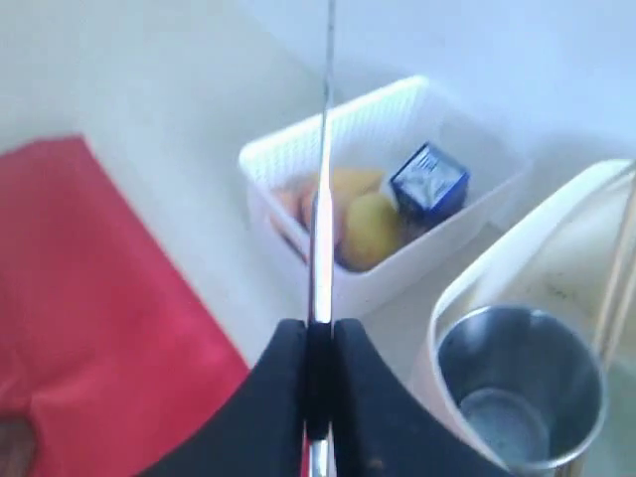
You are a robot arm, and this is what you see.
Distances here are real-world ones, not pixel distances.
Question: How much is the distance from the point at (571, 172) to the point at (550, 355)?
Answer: 201 millimetres

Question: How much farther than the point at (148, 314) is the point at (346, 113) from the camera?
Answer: 62 millimetres

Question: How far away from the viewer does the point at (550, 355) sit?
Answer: 261 millimetres

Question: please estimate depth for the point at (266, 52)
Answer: 630 millimetres

